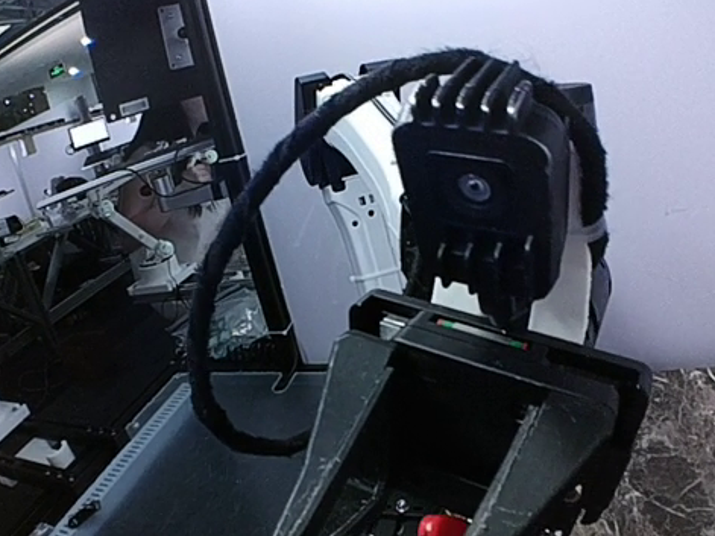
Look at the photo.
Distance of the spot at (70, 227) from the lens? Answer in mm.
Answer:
about 3148 millimetres
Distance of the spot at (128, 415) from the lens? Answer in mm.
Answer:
about 795 millimetres
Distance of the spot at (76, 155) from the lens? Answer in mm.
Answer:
about 3515 millimetres
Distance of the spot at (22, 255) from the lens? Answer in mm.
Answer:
about 2873 millimetres
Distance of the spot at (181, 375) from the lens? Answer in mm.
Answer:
about 896 millimetres
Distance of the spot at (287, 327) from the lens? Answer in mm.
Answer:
about 815 millimetres
